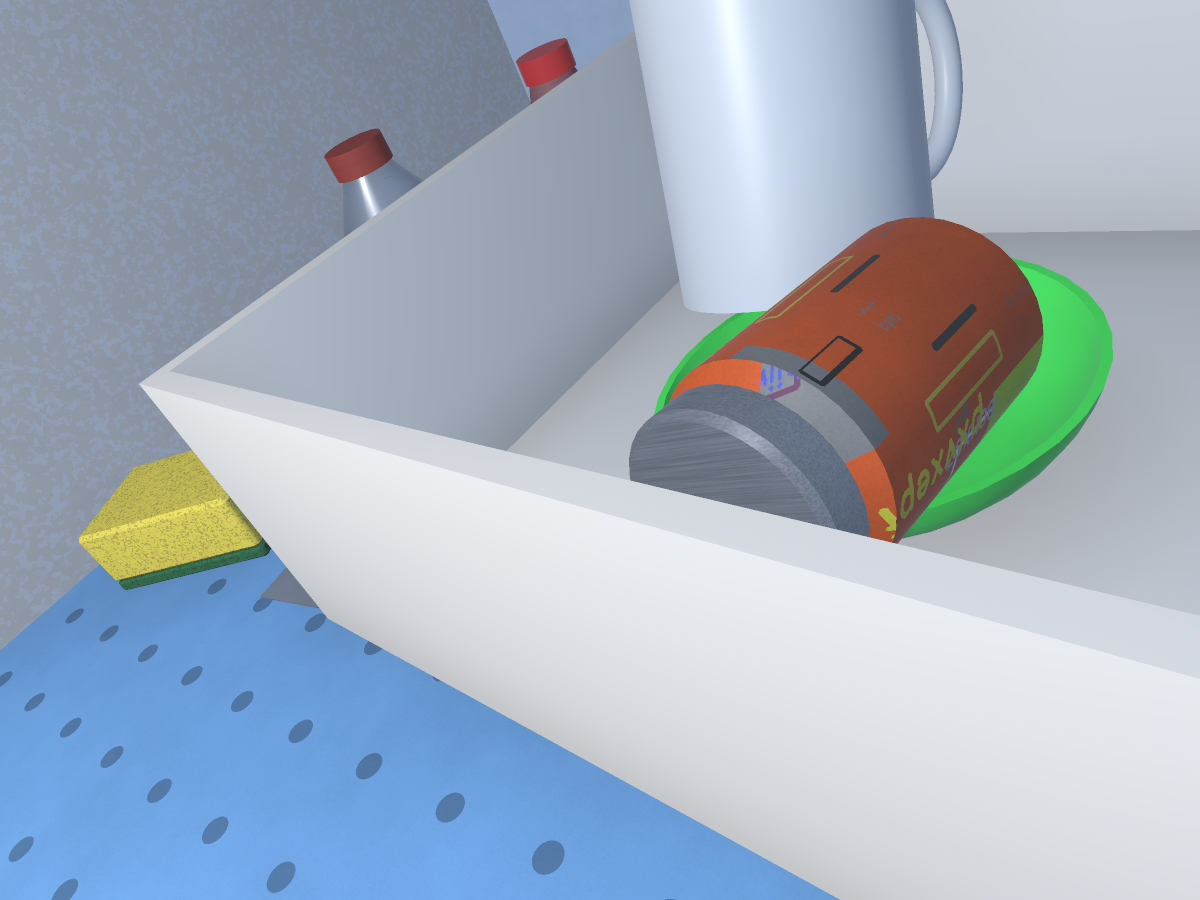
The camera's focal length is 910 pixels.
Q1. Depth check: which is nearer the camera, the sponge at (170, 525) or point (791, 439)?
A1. point (791, 439)

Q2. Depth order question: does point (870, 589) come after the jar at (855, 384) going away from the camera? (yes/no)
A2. No.

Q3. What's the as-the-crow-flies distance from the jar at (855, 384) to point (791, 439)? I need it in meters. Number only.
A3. 0.022

